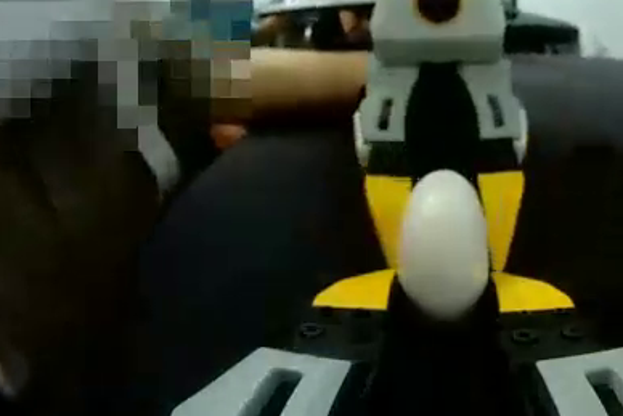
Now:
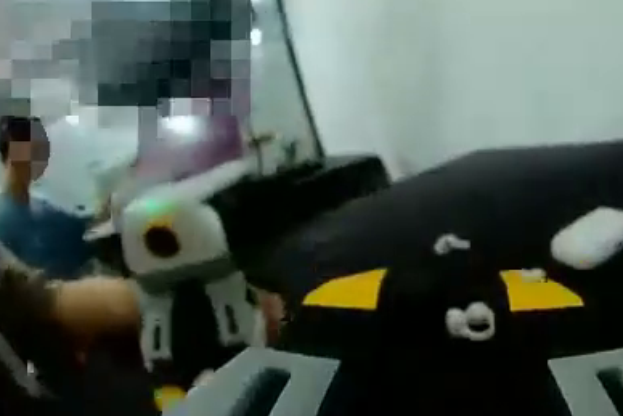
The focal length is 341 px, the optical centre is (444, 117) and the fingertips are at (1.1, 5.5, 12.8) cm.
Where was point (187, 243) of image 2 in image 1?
[467, 10]
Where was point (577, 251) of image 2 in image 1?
out of view
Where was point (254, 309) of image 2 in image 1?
[519, 106]
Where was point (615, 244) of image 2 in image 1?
out of view
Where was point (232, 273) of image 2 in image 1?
[497, 61]
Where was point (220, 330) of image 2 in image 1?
[481, 120]
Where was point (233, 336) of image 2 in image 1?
[498, 129]
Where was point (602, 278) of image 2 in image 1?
out of view
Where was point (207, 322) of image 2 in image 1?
[462, 110]
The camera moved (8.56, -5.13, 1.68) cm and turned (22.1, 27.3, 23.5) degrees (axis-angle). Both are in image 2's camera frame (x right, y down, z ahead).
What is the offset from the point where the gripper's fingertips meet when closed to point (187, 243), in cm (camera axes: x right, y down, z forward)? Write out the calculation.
Match in image 1: (467, 10)
Lens distortion: too large to triangulate
Depth by eye ~ 16.4 cm
Right of the camera ~ -16.9 cm
Down from the camera ~ 8.2 cm
Offset = (right, down, depth) - fingertips = (-16.9, 8.2, 16.4) - (1.1, 5.5, 12.8) = (-18.0, 2.7, 3.6) cm
Would the fingertips close on that exact spot? no
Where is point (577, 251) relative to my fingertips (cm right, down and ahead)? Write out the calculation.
Match in image 1: out of view, so can't triangulate
Depth by eye ~ 19.2 cm
Right of the camera ~ 8.4 cm
Down from the camera ~ 8.5 cm
Offset = (right, down, depth) - fingertips = (8.4, 8.5, 19.2) - (1.1, 5.5, 12.8) = (7.3, 3.0, 6.4) cm
Would the fingertips close on that exact spot? no
